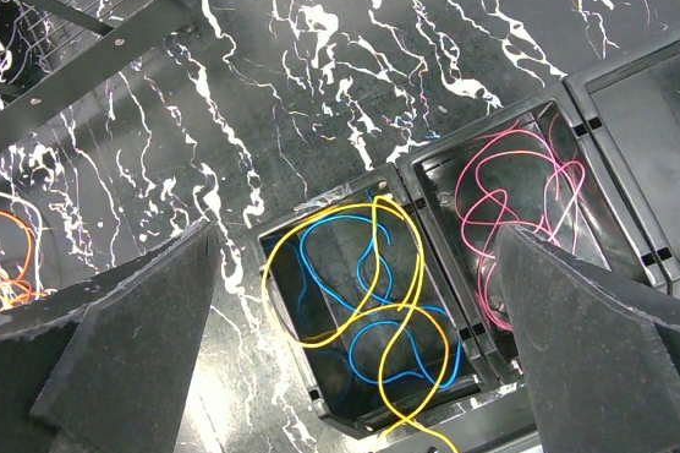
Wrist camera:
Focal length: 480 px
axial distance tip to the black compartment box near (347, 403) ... 0.019 meters
